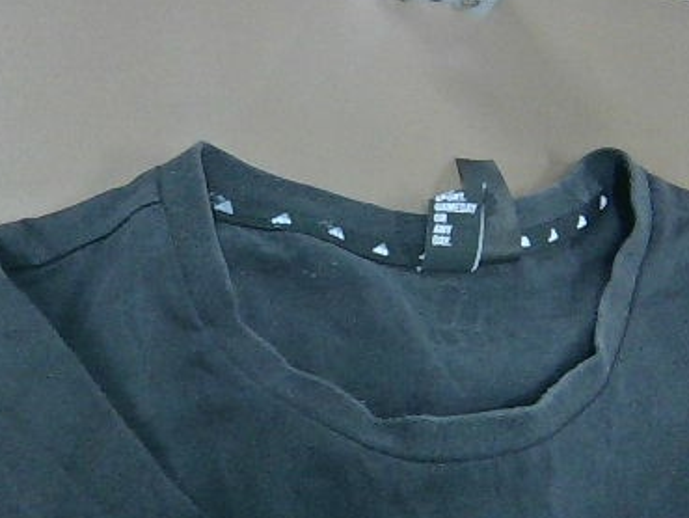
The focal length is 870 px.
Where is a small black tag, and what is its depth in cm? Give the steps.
Pixel: (455, 217)
Edge pixels: (449, 269), (461, 192)
Span in pixels = sqrt((461 - 449)^2 + (269 - 192)^2) = 78 px
Real span: about 2.9 cm
Distance = focal length * real span / span in pixels = 870 * 2.9 / 78 = 32.3 cm
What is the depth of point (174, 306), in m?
0.281
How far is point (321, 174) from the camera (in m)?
0.336
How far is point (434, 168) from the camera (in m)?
0.358
